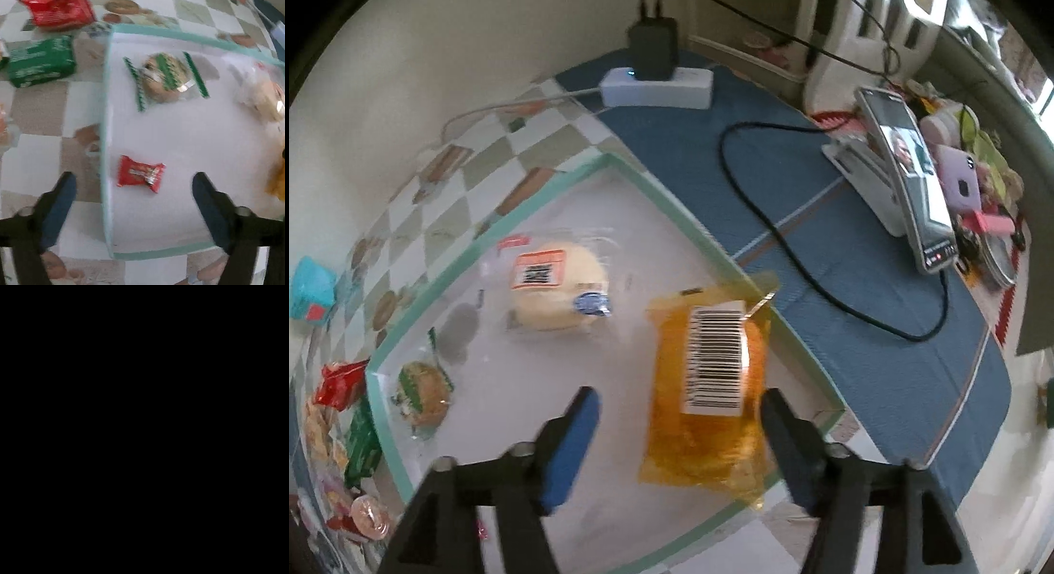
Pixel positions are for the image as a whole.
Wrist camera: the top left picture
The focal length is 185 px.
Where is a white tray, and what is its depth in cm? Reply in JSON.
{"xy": [194, 136], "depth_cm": 19.2}
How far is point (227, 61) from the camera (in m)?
0.229
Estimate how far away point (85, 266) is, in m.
0.143
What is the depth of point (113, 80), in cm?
19.2
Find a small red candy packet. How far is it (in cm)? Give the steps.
Pixel: (140, 173)
Edge pixels: (118, 169), (161, 179)
Apparent size = √((161 − 118)² + (179 − 169)²) = 44 px
Real size ≈ 4.2 cm
Depth = focal length × real size / apparent size = 185 × 4.2 / 44 = 17.7 cm
